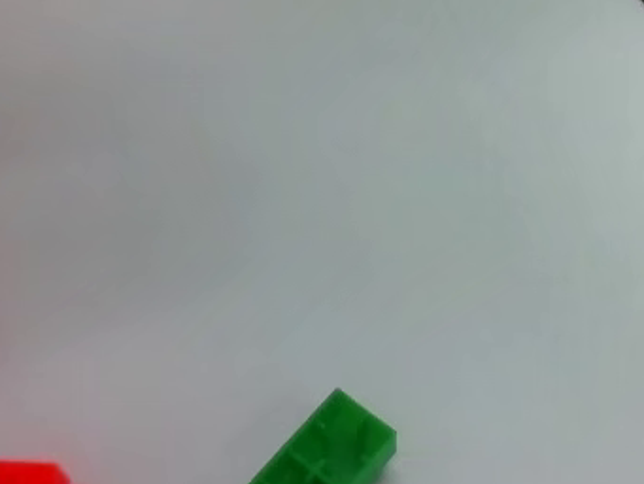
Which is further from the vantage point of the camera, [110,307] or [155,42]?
[155,42]

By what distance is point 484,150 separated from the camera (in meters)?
0.277

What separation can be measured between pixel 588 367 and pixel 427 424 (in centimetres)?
3.7

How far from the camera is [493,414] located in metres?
0.241

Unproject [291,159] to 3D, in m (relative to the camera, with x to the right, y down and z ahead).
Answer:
(-0.007, -0.020, 0.281)

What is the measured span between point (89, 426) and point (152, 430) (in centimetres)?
1.3

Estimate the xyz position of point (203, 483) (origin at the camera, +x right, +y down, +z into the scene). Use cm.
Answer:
(-2.4, 4.9, 24.0)

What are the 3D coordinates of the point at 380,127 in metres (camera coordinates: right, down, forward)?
(0.014, -0.028, 0.284)

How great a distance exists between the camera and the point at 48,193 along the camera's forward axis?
0.283 m

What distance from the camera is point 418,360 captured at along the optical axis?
0.250m

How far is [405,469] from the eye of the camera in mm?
237

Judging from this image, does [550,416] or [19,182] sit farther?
[19,182]

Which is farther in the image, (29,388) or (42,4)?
(42,4)

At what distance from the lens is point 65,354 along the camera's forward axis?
25.9cm

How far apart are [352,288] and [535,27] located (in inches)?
3.56

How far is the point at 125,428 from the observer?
24.8cm

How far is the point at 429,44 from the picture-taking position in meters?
0.297

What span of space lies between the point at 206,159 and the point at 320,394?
0.229 feet

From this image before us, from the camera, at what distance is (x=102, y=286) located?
0.267 metres

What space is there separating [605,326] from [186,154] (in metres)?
0.110

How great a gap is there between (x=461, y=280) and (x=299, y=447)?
0.185ft
